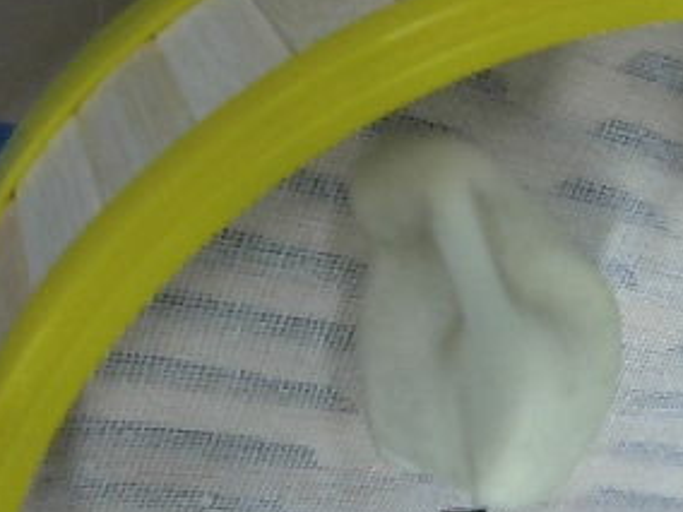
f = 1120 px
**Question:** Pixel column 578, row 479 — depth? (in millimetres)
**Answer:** Maybe 257 millimetres.

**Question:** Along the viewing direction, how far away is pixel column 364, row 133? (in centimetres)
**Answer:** It's 20 centimetres away.

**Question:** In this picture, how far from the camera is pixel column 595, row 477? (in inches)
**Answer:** Its depth is about 10 inches.

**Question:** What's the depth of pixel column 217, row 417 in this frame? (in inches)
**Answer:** The camera is 9 inches from pixel column 217, row 417.

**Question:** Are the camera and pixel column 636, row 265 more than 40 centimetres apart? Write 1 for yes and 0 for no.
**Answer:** 0

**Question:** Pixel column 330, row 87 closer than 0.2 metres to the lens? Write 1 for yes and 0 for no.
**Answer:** 1

